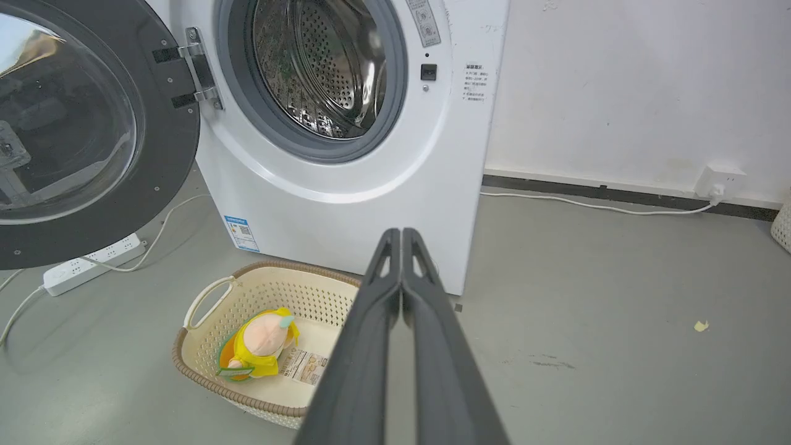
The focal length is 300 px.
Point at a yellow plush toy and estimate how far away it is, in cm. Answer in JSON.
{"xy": [264, 335], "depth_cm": 48.5}
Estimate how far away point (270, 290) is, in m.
0.624
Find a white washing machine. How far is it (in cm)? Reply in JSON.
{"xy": [330, 91], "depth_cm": 83.9}
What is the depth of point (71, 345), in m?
0.632
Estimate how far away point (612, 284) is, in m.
0.720
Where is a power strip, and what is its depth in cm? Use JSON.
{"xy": [78, 271], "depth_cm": 77.9}
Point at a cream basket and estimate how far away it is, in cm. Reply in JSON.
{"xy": [270, 285], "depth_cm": 61.9}
